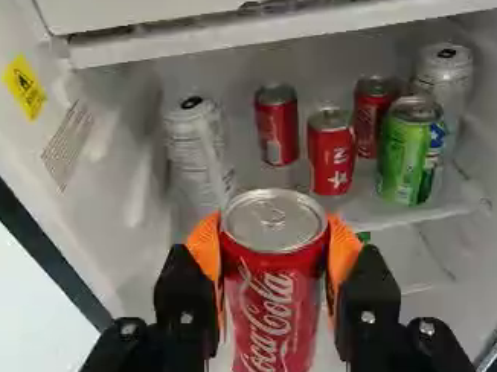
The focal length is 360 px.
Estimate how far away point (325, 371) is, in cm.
62.9
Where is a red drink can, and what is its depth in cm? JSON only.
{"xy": [330, 131], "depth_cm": 40.8}
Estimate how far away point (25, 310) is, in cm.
82.1
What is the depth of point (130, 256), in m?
0.34
